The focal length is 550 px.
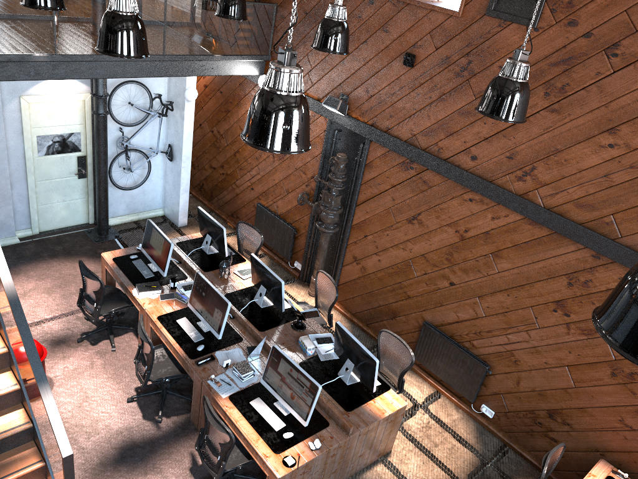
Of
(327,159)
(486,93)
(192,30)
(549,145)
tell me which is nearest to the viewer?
(486,93)

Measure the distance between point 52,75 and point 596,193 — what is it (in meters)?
6.20

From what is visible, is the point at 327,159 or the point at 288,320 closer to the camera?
the point at 288,320

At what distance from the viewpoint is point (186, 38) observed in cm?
743

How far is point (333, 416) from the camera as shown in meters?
5.60

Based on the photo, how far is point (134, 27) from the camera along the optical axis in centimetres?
457

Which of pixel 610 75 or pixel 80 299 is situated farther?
pixel 80 299

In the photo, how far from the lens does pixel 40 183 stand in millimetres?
8572

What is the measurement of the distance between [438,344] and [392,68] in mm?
3531

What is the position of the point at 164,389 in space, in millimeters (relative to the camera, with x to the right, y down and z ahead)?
(-1782, 1724, 6358)

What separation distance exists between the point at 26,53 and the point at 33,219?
3303mm

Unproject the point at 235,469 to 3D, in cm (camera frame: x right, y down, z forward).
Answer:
(-80, 218, 524)

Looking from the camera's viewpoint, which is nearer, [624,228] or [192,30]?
[624,228]

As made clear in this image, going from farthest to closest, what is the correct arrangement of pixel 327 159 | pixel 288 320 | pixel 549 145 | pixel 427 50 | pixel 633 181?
1. pixel 327 159
2. pixel 288 320
3. pixel 427 50
4. pixel 549 145
5. pixel 633 181

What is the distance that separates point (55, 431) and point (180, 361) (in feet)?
6.58

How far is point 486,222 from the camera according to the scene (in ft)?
20.7

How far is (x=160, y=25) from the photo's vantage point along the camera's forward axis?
23.3 feet

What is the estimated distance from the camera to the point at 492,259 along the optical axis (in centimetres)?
636

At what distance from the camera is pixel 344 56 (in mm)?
7370

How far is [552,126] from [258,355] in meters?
3.94

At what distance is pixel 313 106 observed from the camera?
26.0 ft

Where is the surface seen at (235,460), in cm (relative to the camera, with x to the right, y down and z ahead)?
(-80, 212, 529)

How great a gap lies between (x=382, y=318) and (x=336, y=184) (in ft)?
6.61
